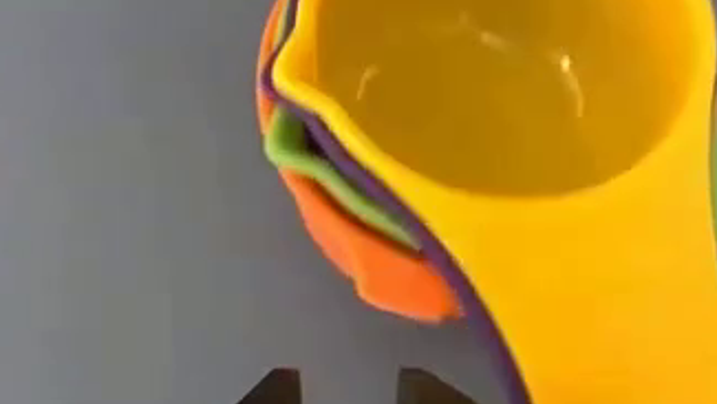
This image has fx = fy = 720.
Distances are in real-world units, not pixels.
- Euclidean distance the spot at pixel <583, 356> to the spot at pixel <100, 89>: 147 mm
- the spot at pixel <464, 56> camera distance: 165 mm
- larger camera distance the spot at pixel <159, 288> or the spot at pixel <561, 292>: the spot at pixel <159, 288>
